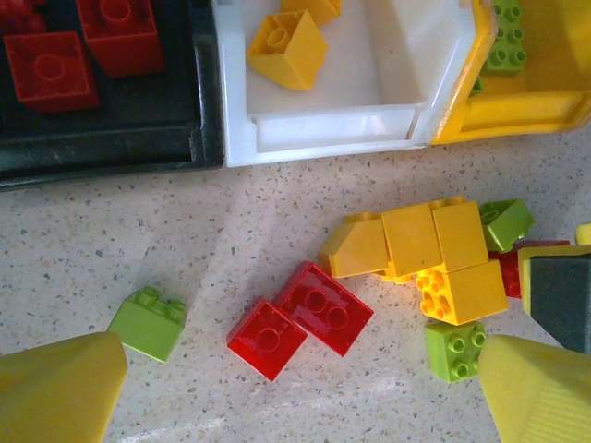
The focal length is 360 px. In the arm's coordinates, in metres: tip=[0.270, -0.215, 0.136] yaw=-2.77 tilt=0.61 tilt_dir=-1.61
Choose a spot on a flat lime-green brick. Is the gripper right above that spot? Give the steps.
Flat lime-green brick: pixel (149, 323)
Going straight down, the gripper lands at: (244, 295)
Offset right in the picture: about -0.049 m
Offset up in the picture: about -0.009 m
Picture right, in the arm's axes = (cos(yaw), sin(yaw)) = (cos(-2.77), sin(-2.77)) = (-0.932, -0.363)
Picture up, in the arm's axes = (-sin(yaw), cos(yaw)) = (0.363, -0.932)
Move = offset right * picture right + offset up * picture up = -0.049 * (-0.932, -0.363) + (-0.009) * (0.363, -0.932) = (0.042, 0.026) m
New position = tip + move = (0.270, -0.215) + (0.042, 0.026) = (0.312, -0.189) m
Length of the move = sqrt(0.042^2 + 0.026^2) = 0.049 m
Lined up (within 0.02 m)? 0.049 >= 0.02, so no
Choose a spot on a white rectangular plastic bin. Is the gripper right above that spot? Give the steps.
White rectangular plastic bin: pixel (323, 129)
Going straight down, the gripper lands at: (244, 295)
Offset right in the picture: about 0.035 m
Offset up in the picture: about 0.089 m
Picture right, in the arm's axes = (cos(yaw), sin(yaw)) = (cos(-2.77), sin(-2.77)) = (-0.932, -0.363)
Picture up, in the arm's axes = (-sin(yaw), cos(yaw)) = (0.363, -0.932)
Move = offset right * picture right + offset up * picture up = 0.035 * (-0.932, -0.363) + 0.089 * (0.363, -0.932) = (0.000, -0.096) m
New position = tip + move = (0.270, -0.215) + (0.000, -0.096) = (0.270, -0.311) m
Length of the move = sqrt(0.000^2 + (-0.096)^2) = 0.096 m
Lined up (within 0.02 m)? 0.096 >= 0.02, so no
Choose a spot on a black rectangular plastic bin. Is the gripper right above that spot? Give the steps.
Black rectangular plastic bin: pixel (112, 149)
Going straight down, the gripper lands at: (244, 295)
Offset right in the picture: about -0.067 m
Offset up in the picture: about 0.073 m
Picture right, in the arm's axes = (cos(yaw), sin(yaw)) = (cos(-2.77), sin(-2.77)) = (-0.932, -0.363)
Picture up, in the arm's axes = (-sin(yaw), cos(yaw)) = (0.363, -0.932)
Move = offset right * picture right + offset up * picture up = -0.067 * (-0.932, -0.363) + 0.073 * (0.363, -0.932) = (0.089, -0.044) m
New position = tip + move = (0.270, -0.215) + (0.089, -0.044) = (0.359, -0.259) m
Length of the move = sqrt(0.089^2 + (-0.044)^2) = 0.099 m
Lined up (within 0.02 m)? 0.099 >= 0.02, so no
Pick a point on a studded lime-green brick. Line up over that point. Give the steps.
Studded lime-green brick: pixel (454, 351)
Going straight down, the gripper lands at: (244, 295)
Offset right in the picture: about 0.127 m
Offset up in the picture: about -0.035 m
Picture right, in the arm's axes = (cos(yaw), sin(yaw)) = (cos(-2.77), sin(-2.77)) = (-0.932, -0.363)
Picture up, in the arm's axes = (-sin(yaw), cos(yaw)) = (0.363, -0.932)
Move = offset right * picture right + offset up * picture up = 0.127 * (-0.932, -0.363) + (-0.035) * (0.363, -0.932) = (-0.131, -0.013) m
New position = tip + move = (0.270, -0.215) + (-0.131, -0.013) = (0.139, -0.228) m
Length of the move = sqrt((-0.131)^2 + (-0.013)^2) = 0.132 m
Lined up to begin with (within 0.02 m)? 0.132 >= 0.02, so no
